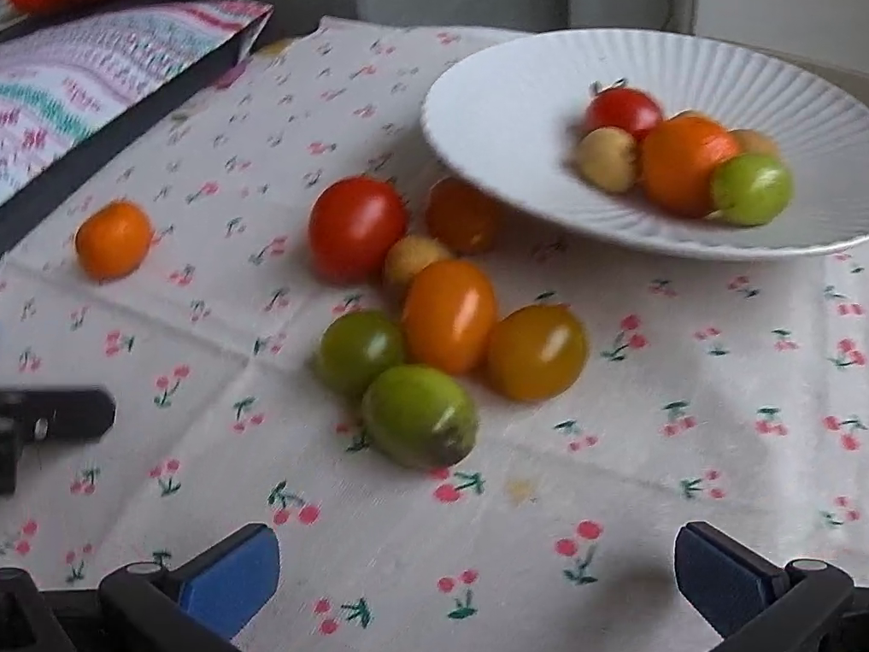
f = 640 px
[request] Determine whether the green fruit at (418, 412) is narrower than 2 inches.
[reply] yep
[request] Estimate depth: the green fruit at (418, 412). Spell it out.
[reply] seven inches
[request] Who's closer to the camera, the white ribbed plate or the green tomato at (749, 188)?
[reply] the green tomato
